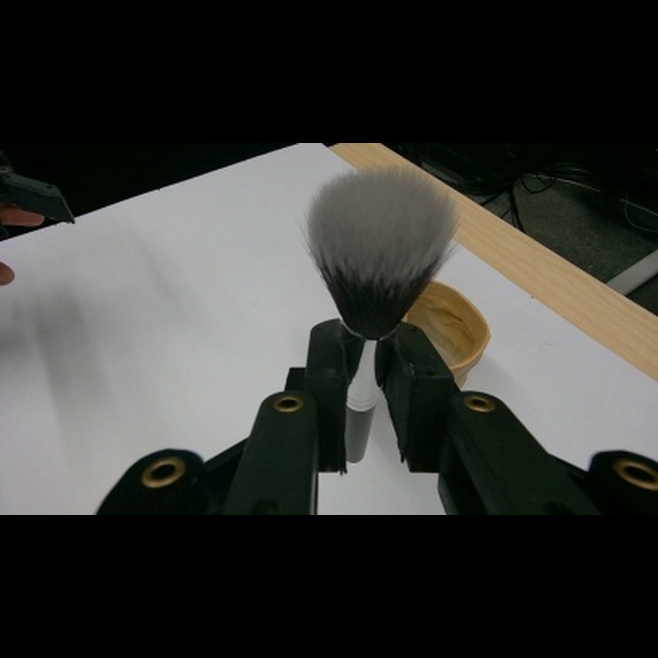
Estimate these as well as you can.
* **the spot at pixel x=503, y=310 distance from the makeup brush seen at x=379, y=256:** 30.5 cm
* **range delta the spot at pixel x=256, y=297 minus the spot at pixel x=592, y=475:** 29.1 cm
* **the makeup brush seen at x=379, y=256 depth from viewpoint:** 7.1 cm
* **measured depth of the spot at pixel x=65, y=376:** 29.8 cm
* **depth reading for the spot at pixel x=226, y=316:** 33.5 cm
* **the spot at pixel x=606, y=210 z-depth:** 146.8 cm
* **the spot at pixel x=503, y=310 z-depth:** 33.2 cm
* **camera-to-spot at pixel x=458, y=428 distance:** 6.7 cm
